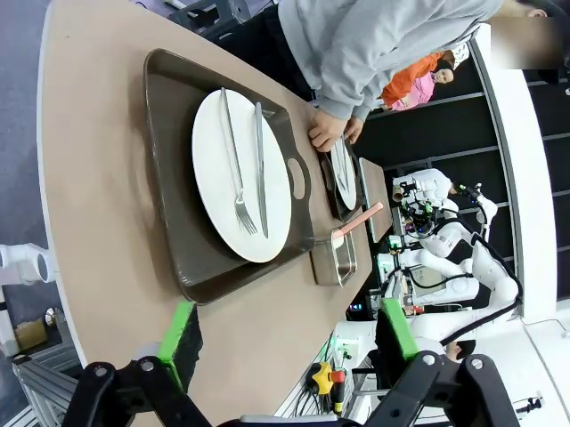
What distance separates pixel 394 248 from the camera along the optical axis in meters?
2.724

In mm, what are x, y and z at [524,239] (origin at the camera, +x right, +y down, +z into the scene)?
(3257, 289, 3543)

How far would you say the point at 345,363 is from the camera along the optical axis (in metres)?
1.138

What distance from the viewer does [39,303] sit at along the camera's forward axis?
2.991 feet

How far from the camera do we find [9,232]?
2.766ft

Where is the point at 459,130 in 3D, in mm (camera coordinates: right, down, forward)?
(2334, -1178, 3779)

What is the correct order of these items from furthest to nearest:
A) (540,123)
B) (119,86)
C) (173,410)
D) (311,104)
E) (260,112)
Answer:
(540,123) > (311,104) > (260,112) > (119,86) > (173,410)

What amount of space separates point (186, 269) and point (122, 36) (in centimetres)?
27.8

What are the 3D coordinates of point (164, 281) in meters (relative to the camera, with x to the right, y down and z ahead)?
(-0.123, 0.065, 0.314)

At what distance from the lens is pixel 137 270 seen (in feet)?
0.933

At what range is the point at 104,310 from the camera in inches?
9.52

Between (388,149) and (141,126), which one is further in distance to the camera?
(388,149)

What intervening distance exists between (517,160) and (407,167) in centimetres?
157.7

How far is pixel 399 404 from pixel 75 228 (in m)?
0.260

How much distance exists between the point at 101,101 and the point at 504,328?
526.7cm

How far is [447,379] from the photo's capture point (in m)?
0.089

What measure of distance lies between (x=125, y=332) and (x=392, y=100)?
225.1 centimetres

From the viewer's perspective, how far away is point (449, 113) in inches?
148.81

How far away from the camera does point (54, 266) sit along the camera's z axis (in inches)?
8.20

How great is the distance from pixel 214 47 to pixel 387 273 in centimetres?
207.9

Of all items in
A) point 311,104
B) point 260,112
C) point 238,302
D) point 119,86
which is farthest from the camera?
point 311,104

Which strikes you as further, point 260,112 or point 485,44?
point 485,44

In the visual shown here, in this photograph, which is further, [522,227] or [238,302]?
[522,227]
